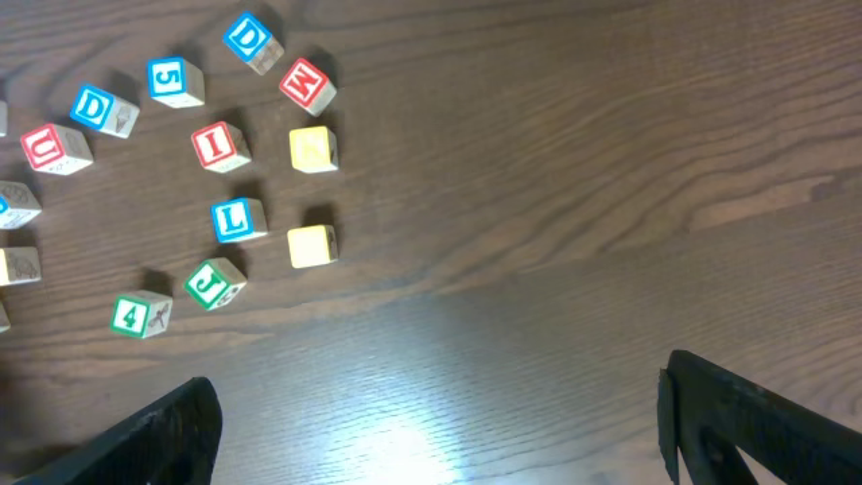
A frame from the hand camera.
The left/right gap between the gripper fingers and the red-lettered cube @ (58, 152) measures 30 centimeters left.
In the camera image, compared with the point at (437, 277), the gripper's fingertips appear lower.
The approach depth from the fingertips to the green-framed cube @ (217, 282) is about 23 centimeters.
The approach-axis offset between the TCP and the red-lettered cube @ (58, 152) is 28 centimeters.
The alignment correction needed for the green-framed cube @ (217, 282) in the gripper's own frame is 17 centimeters left and 10 centimeters down.
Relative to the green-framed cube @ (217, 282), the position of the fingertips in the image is lower.
